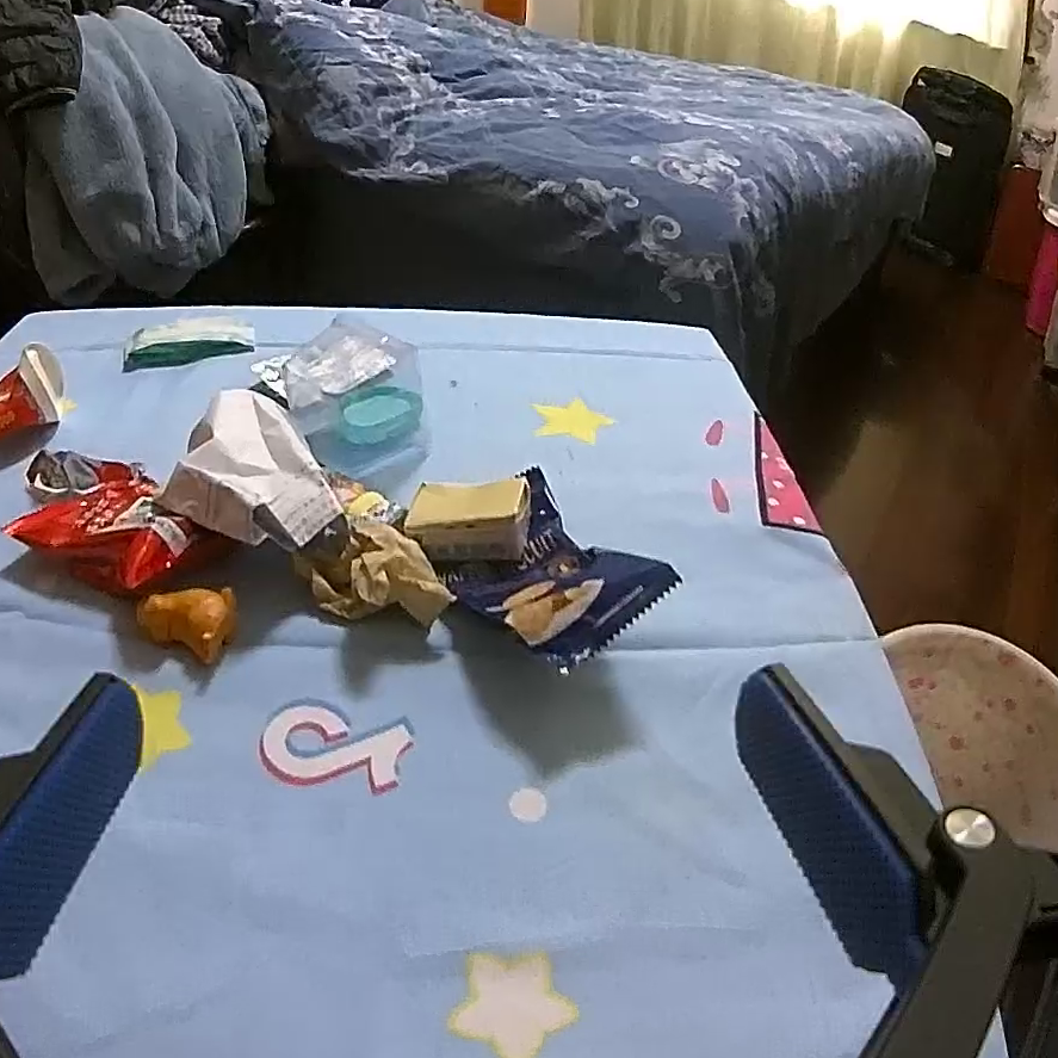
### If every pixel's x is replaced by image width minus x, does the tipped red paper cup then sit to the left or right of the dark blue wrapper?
right

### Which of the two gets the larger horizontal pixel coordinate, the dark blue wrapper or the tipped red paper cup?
the dark blue wrapper

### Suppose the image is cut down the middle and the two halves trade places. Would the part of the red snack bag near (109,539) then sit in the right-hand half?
yes

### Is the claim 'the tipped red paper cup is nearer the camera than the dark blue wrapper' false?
yes

